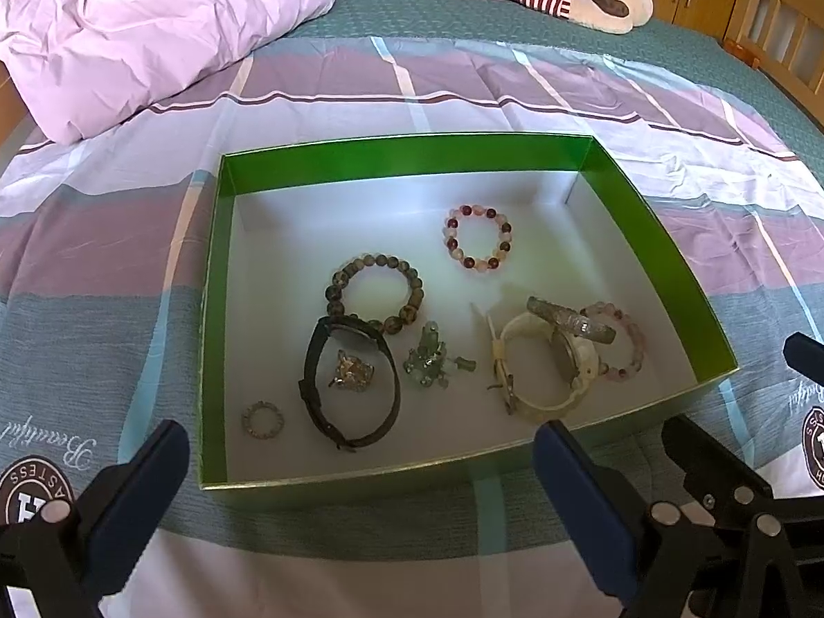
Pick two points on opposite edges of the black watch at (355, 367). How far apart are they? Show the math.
True span ≈ 6.9 cm
Edges: (336, 446), (367, 323)
Span in the image = √((367 - 336)² + (446 - 323)²) = 127 px
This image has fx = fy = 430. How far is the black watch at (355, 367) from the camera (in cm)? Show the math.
Distance = focal length × true span / span in the image = 430 × 6.9 / 127 = 23.4 cm
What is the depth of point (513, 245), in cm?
30.5
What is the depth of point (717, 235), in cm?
31.6
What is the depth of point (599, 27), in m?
0.67
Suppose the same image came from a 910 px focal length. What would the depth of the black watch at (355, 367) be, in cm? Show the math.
Distance = focal length × true span / span in the image = 910 × 6.9 / 127 = 49.4 cm
